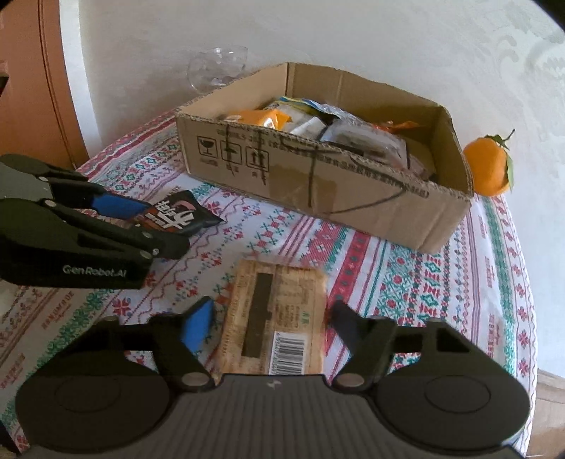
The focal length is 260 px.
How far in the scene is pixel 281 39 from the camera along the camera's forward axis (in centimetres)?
34.1

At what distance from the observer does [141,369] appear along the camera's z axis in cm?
5.5

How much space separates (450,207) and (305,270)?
0.362 feet

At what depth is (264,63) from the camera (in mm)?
386

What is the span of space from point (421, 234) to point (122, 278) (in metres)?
0.197

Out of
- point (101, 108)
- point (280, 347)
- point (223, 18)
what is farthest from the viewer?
point (101, 108)

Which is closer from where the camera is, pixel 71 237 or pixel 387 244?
pixel 71 237

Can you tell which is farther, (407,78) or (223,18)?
(223,18)

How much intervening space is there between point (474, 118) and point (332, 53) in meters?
0.246

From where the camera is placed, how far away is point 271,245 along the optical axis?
200 millimetres

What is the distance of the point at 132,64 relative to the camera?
19.17 inches

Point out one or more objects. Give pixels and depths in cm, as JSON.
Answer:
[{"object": "flat tan pack", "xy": [274, 318], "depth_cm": 12.7}, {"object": "cloth", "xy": [406, 282], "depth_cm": 18.1}, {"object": "orange", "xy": [489, 166], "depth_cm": 24.4}]

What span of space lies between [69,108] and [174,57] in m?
0.464

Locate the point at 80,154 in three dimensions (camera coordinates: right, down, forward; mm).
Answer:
(-677, -307, 702)

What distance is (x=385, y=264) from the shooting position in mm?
192

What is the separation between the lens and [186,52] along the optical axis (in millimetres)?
422

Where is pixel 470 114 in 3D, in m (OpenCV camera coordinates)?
(0.302, -0.195, 0.283)

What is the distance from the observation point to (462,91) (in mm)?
268
